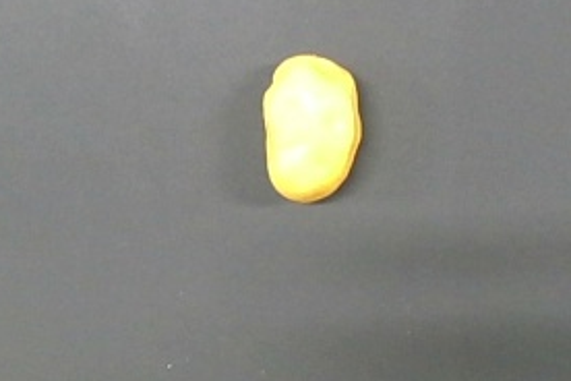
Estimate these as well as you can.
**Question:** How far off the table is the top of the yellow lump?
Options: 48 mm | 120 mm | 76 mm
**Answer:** 48 mm

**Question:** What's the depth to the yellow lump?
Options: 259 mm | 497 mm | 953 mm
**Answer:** 497 mm

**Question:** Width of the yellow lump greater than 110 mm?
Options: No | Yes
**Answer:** No

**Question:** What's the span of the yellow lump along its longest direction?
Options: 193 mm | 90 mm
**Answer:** 90 mm

